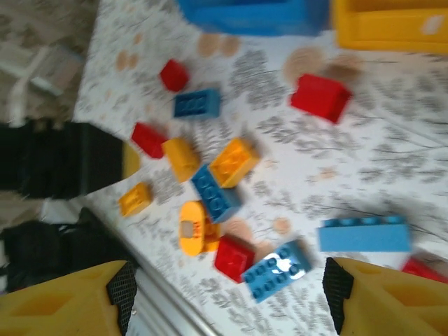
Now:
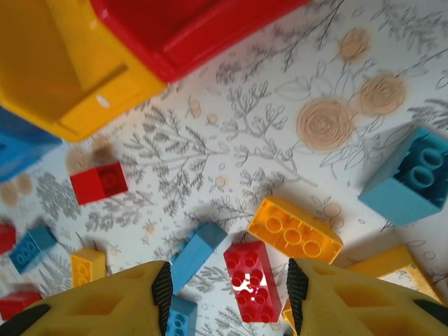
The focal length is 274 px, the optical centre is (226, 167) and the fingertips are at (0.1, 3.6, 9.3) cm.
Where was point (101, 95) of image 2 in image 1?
[442, 18]
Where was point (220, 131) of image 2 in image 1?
out of view
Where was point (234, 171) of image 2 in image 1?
out of view
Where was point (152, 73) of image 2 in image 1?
out of view
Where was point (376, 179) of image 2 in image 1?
out of view
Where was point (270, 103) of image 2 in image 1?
out of view
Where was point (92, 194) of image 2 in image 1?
[311, 105]
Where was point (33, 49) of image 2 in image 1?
out of view
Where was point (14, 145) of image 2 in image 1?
[289, 7]
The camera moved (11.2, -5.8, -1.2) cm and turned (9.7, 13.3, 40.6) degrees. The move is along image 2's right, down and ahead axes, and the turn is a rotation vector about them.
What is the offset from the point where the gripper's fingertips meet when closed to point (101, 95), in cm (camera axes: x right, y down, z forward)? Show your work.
Same point in image 1: (442, 18)
Lens distortion: small
With the camera's turn undone = (442, 18) rotated by (-9.7, -13.3, -40.6) degrees = (241, 17)
Disparity in x = 241 − 101 = 140 px
Pixels from centre = 241 − 226 = 15 px
Depth = (focal length × move right − pixels from centre × move ahead) ÷ disparity = (274 × 11.2 − 15 × (-1.2)) ÷ 140 = (3068.8 − (-18)) ÷ 140 = 3086.8 ÷ 140 = 22.0 cm
Right of the camera = (x − centre x) × depth ÷ focal length = (101 − 226) × 22.0 ÷ 274 = -10.0 cm
Down from the camera = (y − centre y) × depth ÷ focal length = (95 − 167) × 22.0 ÷ 274 = -5.8 cm
Offset = (right, down, depth) − fingertips = (-10.0, -5.8, 22.0) − (0.1, 3.6, 9.3) = (-10.1, -9.4, 12.7) cm
Would closing now pinch that exact spot? no
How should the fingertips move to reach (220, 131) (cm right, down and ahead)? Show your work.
Same point in image 1: out of view, so can't triangulate
Estimated depth ≈ 23.3 cm
Right of the camera = (x − centre x) × depth ÷ focal length = (220 − 226) × 23.3 ÷ 274 = -0.5 cm
Down from the camera = (y − centre y) × depth ÷ focal length = (131 − 167) × 23.3 ÷ 274 = -3.1 cm
Offset = (right, down, depth) − fingertips = (-0.5, -3.1, 23.3) − (0.1, 3.6, 9.3) = (-0.6, -6.7, 14.0) cm
Would closing now pinch that exact spot? no
